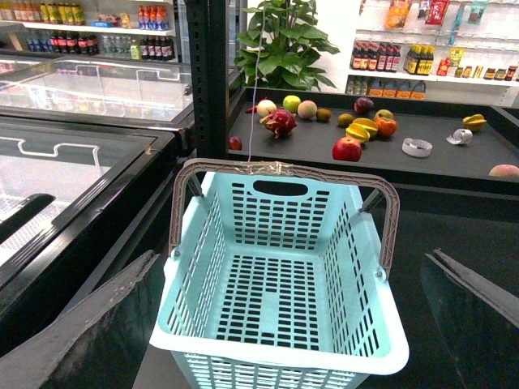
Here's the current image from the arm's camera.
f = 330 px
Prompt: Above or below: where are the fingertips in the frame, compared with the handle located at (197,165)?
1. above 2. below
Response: 2

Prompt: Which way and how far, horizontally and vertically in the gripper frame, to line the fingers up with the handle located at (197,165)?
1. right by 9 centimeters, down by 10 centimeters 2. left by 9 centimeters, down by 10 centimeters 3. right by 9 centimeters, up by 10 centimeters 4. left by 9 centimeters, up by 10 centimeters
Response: 2

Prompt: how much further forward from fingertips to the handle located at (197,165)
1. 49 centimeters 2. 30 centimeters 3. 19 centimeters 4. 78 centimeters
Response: 2

